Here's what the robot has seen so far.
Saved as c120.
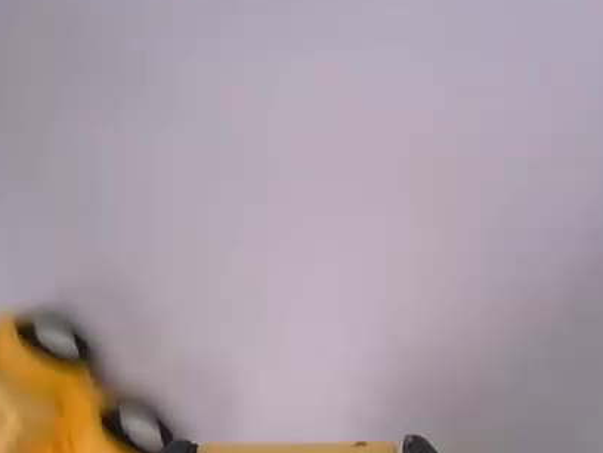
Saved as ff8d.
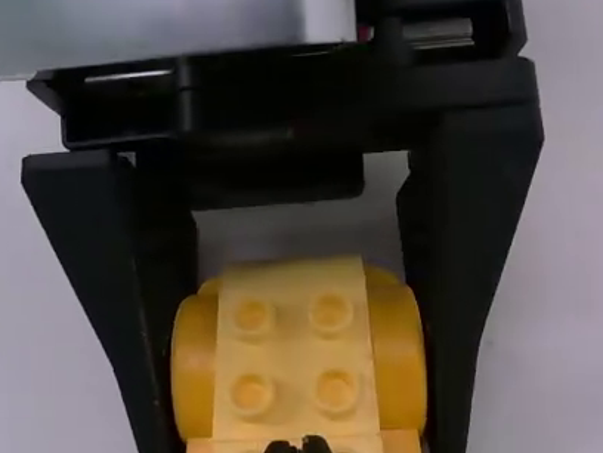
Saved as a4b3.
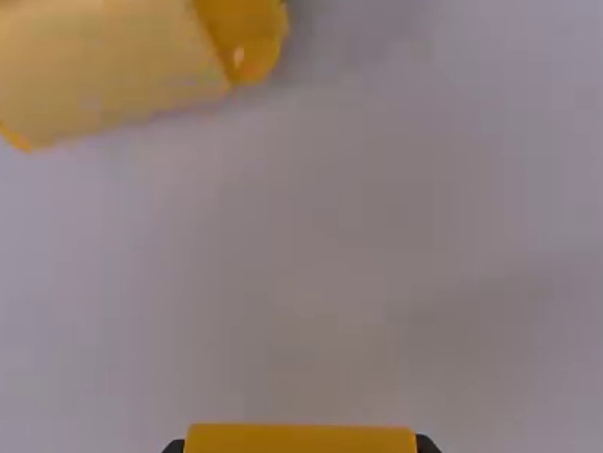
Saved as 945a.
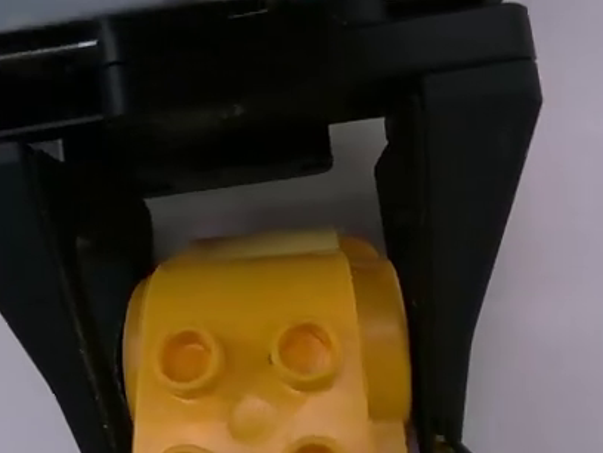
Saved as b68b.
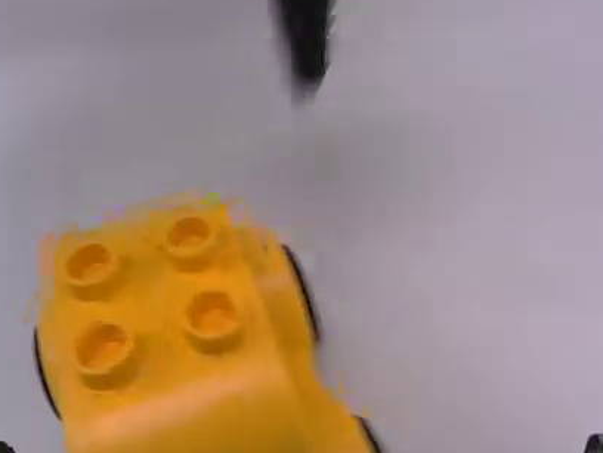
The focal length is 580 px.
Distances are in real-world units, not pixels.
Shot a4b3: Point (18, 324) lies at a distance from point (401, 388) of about 87 mm.
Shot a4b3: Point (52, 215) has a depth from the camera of 118 mm.
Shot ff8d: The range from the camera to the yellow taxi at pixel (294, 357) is 112 mm.
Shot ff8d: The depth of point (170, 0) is 71 mm.
